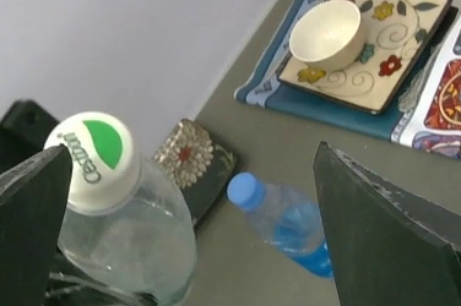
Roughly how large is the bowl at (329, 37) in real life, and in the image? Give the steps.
True size ≈ 11.3 cm
Edge pixels: (304, 63), (359, 8)
Apparent size = √((359 - 304)² + (63 - 8)²) = 78 px
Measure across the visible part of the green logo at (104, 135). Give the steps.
True size ≈ 1.7 cm
Edge pixels: (98, 120), (116, 164)
Apparent size = √((116 - 98)² + (164 - 120)²) = 48 px
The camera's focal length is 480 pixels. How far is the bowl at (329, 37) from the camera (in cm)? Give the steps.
Distance from the camera = focal length × true size / apparent size = 480 × 11.3 / 78 = 69.5 cm
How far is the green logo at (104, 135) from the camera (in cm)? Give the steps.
Distance from the camera = focal length × true size / apparent size = 480 × 1.7 / 48 = 17.0 cm
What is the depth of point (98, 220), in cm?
19.9
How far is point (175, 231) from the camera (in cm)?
23.0
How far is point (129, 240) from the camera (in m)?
0.213
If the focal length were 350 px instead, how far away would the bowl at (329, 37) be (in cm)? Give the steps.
Distance from the camera = focal length × true size / apparent size = 350 × 11.3 / 78 = 50.7 cm
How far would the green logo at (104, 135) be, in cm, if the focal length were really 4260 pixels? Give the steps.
Distance from the camera = focal length × true size / apparent size = 4260 × 1.7 / 48 = 150.9 cm
